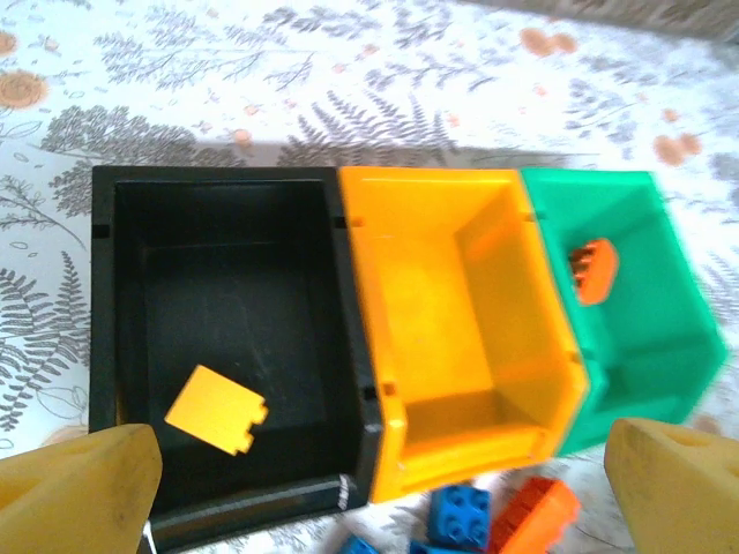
1. If one person said the blue brick located at (460, 508) is left of the smooth-sided yellow-orange brick located at (214, 409) and another said the smooth-sided yellow-orange brick located at (214, 409) is left of the blue brick located at (460, 508), which claim would be wrong, the first claim or the second claim? Format: JSON
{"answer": "the first claim"}
2. If the smooth-sided yellow-orange brick located at (214, 409) and the blue brick located at (460, 508) were packed in a box in reverse order from how the photo shows them, which side would the smooth-sided yellow-orange brick located at (214, 409) be on, left or right? Format: JSON
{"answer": "right"}
